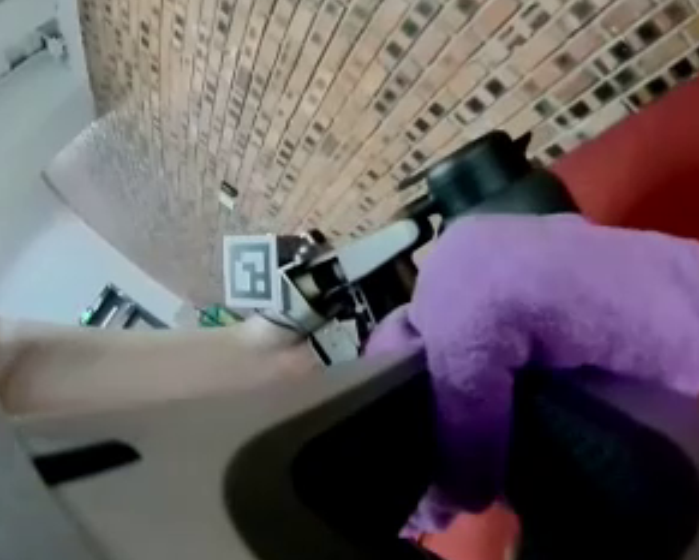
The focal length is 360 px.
Give me the range from the camera to the cloth @ <568, 284>. Measure in inches.
approximately 3.4 inches
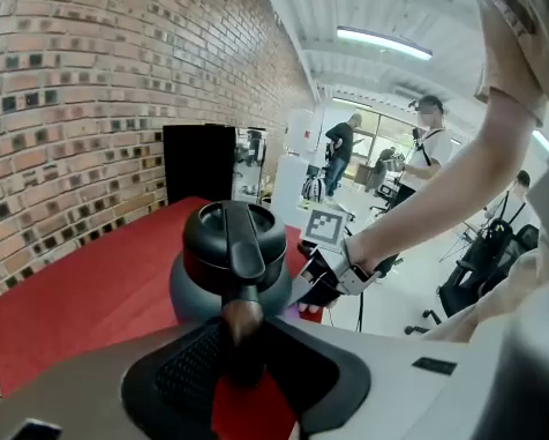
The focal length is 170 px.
Give me the range from the camera to the point at <85, 185>. Measure in inches.
approximately 16.0 inches
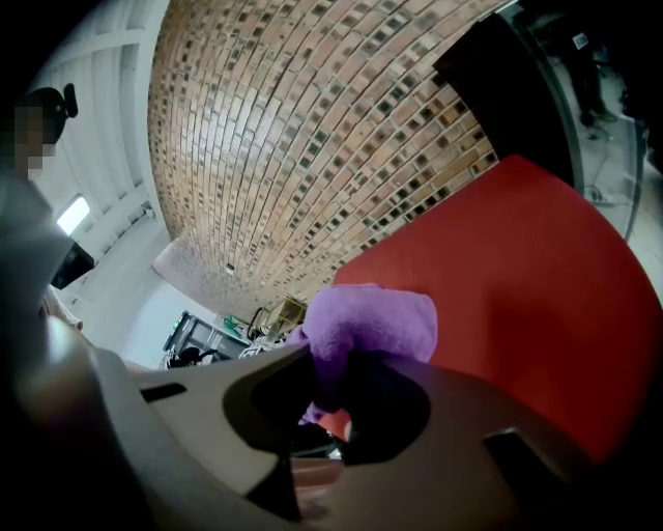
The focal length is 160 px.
Give me the range from the camera to the point at <449, 165>. Measure in inches.
approximately 18.9 inches
